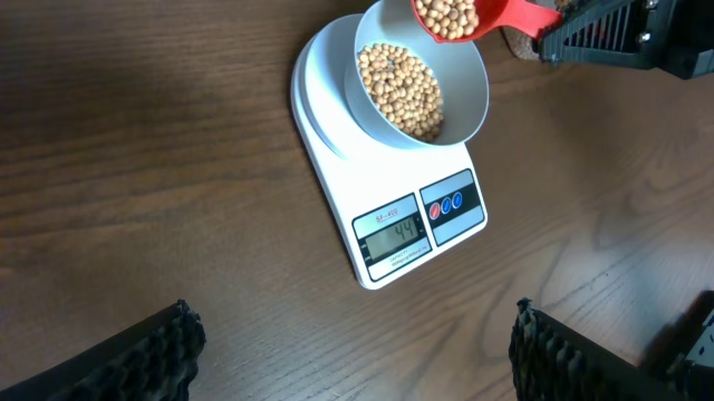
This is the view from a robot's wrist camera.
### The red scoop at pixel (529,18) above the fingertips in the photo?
Yes.

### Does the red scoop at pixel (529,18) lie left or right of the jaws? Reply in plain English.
Aligning the TCP with the red scoop at pixel (529,18) requires a shift to the right.

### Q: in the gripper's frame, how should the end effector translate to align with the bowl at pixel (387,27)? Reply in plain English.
The planar move that aligns the end effector with the bowl at pixel (387,27) is 2.3 cm to the right and 7.0 cm up.

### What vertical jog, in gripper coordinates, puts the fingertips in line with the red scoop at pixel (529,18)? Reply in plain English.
In the gripper's frame, the vertical correction needed to align with the red scoop at pixel (529,18) is 7.6 cm up.

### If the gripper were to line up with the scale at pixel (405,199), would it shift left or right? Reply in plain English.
With respect to the fingers, the scale at pixel (405,199) is located on the right.

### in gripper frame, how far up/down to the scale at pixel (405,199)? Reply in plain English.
The up/down move of the end effector in its own frame that lines it up with the scale at pixel (405,199) is 6.7 cm down.

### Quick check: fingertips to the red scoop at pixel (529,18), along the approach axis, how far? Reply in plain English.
The forward offset of the red scoop at pixel (529,18) from the gripper's fingertips along the approach axis is 19.3 cm.

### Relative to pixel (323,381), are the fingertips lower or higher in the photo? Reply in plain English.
In the photo, the fingertips appear higher than pixel (323,381).

